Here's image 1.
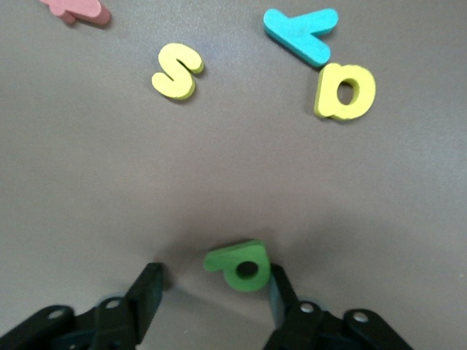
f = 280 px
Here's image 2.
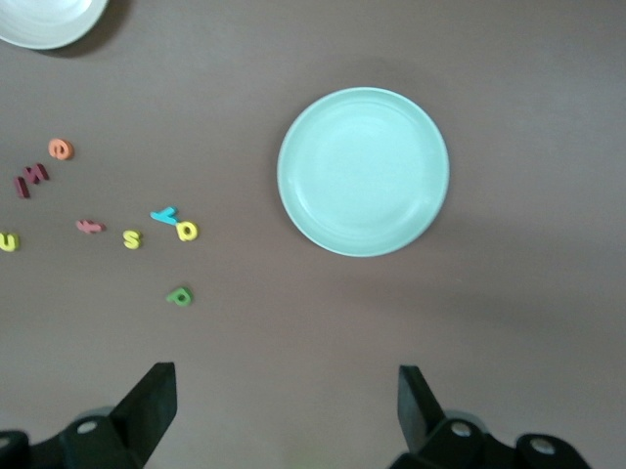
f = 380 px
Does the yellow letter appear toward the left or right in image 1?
right

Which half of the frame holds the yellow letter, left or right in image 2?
left

